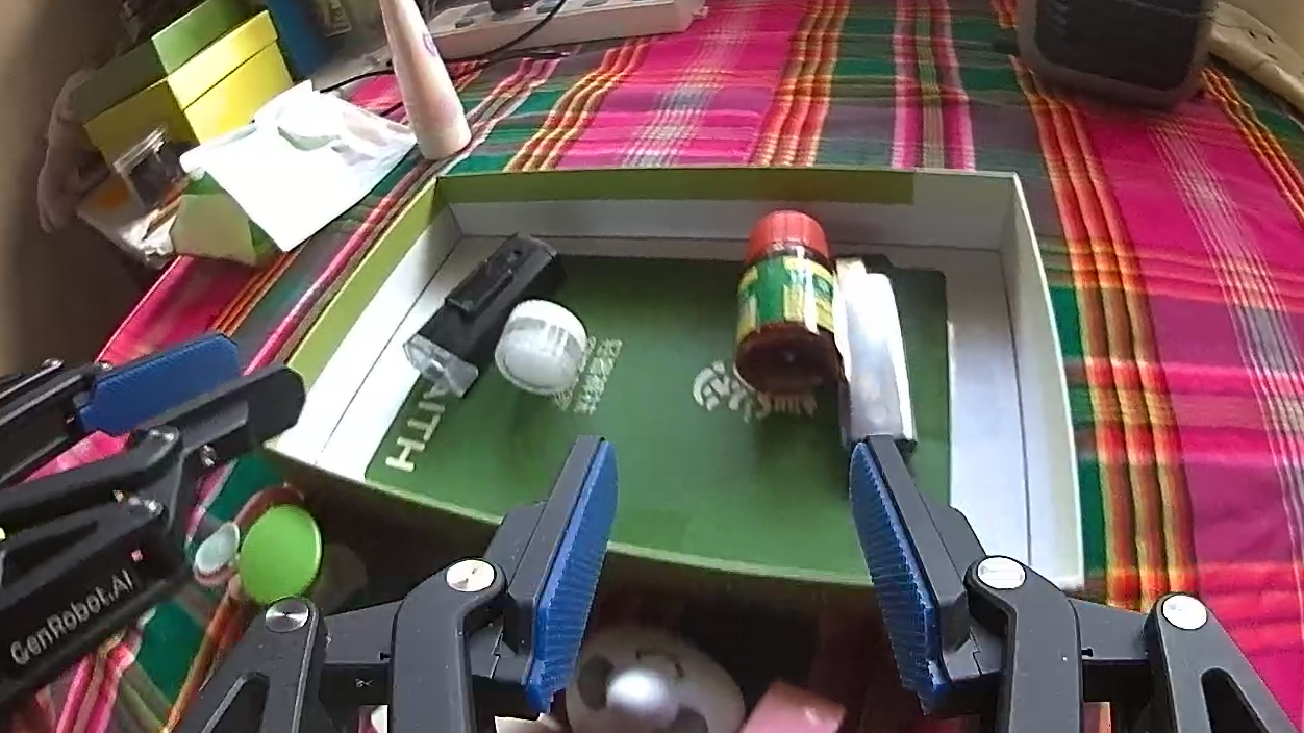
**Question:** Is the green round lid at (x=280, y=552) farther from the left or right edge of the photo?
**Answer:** Right

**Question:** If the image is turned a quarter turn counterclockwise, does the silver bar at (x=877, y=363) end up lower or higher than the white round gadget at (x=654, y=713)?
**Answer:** Higher

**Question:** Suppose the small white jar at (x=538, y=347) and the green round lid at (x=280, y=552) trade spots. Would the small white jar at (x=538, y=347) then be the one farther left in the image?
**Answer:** Yes

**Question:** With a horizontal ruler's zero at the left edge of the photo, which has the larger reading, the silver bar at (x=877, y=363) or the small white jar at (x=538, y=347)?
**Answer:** The silver bar

